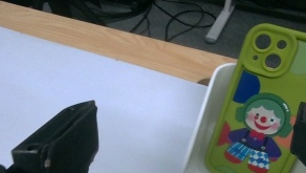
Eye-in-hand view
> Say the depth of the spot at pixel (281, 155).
0.193 m
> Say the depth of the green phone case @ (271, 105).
0.192 m
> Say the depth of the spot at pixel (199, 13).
1.642 m
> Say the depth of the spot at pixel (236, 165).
0.214 m
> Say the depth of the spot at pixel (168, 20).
1.605 m
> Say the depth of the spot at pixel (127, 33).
0.451 m
